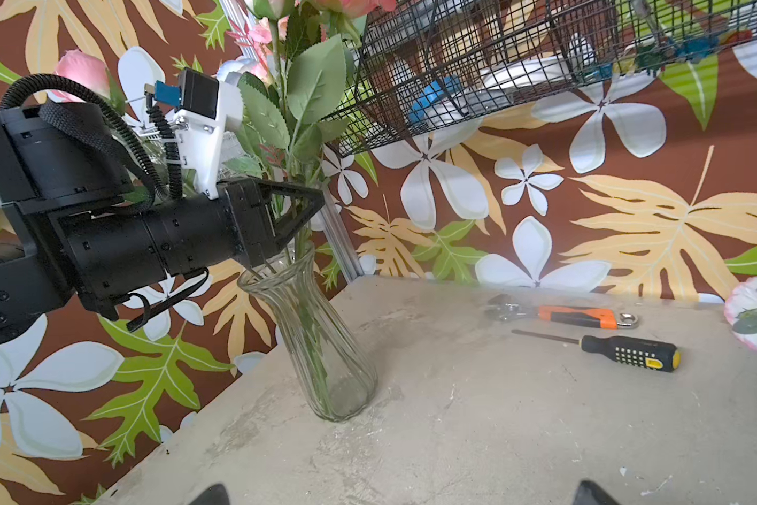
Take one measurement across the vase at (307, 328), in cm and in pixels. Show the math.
True size ≈ 20.7 cm
Edges: (278, 271), (352, 415)
Apparent size = sqrt((352 - 278)^2 + (415 - 271)^2) = 162 px
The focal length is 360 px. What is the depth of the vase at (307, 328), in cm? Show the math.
Depth = focal length * true size / apparent size = 360 * 20.7 / 162 = 46.0 cm
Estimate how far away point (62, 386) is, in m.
0.557
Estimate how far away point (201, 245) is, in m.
0.295
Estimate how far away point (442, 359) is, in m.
0.518
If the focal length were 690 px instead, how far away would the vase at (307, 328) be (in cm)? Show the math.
Depth = focal length * true size / apparent size = 690 * 20.7 / 162 = 88.2 cm
